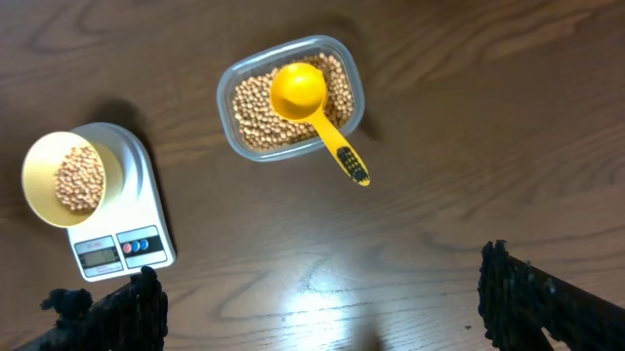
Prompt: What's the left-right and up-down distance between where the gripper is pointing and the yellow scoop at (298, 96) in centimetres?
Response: 1.5 cm left and 0.2 cm up.

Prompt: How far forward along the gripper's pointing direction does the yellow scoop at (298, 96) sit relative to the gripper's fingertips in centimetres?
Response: 29.5 cm along the approach axis.

